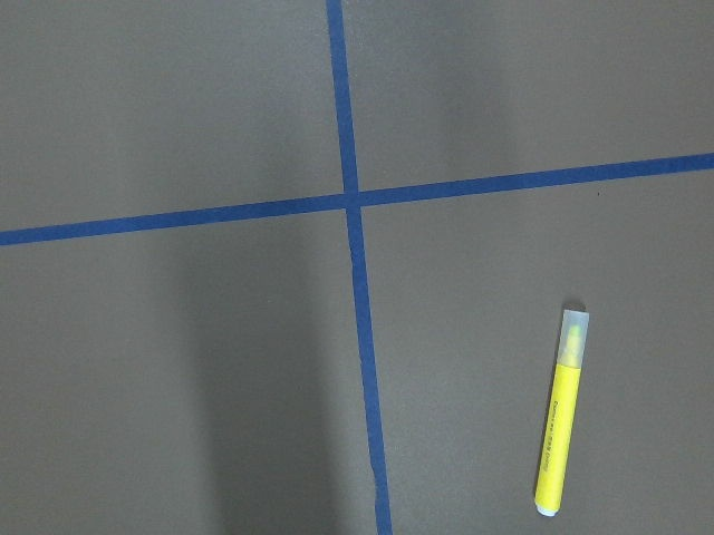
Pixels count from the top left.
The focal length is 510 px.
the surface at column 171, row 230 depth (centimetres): 35.4
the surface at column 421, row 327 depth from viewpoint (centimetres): 34.6
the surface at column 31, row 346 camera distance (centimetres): 36.4
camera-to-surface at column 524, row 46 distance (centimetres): 33.4
